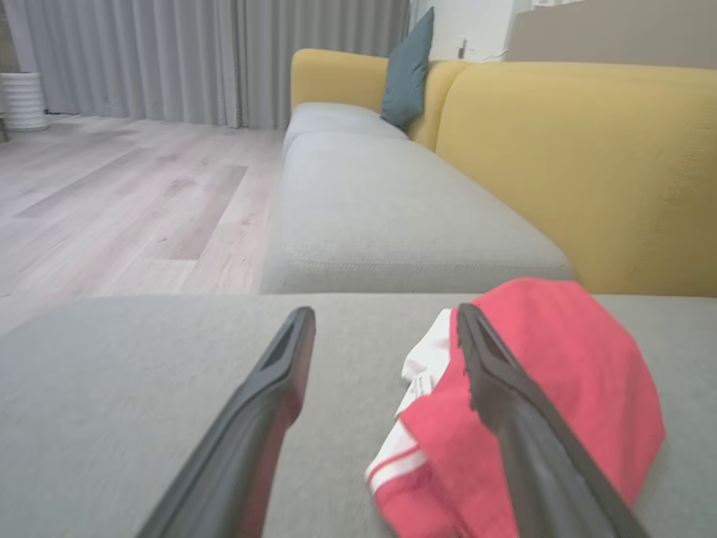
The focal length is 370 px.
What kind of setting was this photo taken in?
a living room
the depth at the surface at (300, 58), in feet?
about 8.4 ft
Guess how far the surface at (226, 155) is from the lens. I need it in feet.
about 8.1 ft
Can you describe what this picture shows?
Two dark gripper fingers reach toward a crumpled red and white cloth on a grey sofa seat, with yellow backrests, a blue-grey cushion, a wooden floor and grey curtains beyond.
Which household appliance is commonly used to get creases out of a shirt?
an iron
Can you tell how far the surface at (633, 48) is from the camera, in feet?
about 3.1 ft
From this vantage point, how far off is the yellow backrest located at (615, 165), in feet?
about 2.0 ft
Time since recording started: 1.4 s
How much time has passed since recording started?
1.4 s
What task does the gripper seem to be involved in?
picking up a piece of cloth
